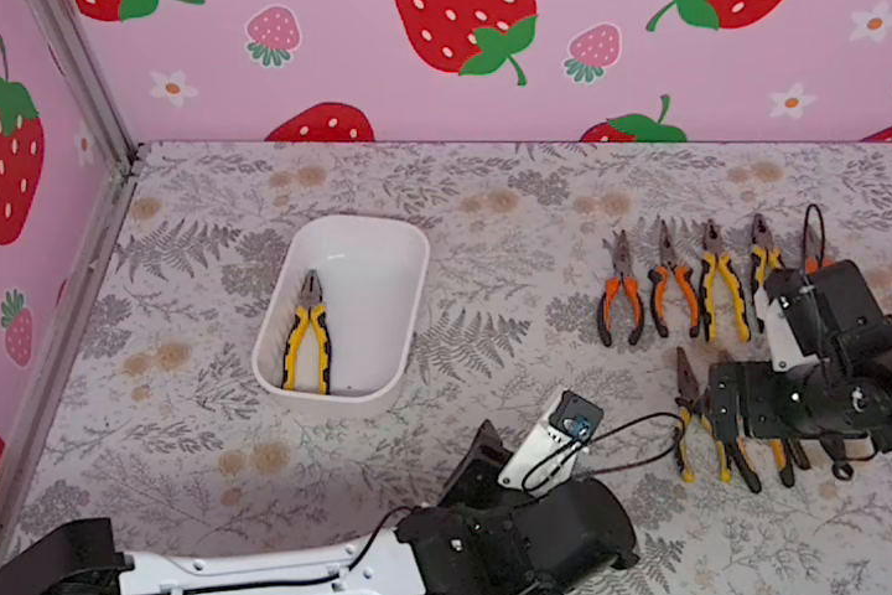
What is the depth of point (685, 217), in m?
1.161
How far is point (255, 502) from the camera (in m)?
0.918
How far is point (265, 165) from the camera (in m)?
1.213
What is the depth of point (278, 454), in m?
0.954
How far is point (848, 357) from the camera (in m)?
0.652
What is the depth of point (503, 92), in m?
1.196
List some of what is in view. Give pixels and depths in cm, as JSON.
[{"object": "white plastic storage box", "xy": [372, 270], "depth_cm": 109.1}, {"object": "orange black pliers in box", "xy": [657, 278], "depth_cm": 108.8}, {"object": "yellow black combination pliers", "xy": [312, 312], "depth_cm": 104.7}]
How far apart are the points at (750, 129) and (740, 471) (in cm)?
52.6
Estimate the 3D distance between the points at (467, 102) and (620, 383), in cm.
43.6
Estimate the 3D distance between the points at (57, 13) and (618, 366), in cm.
77.1
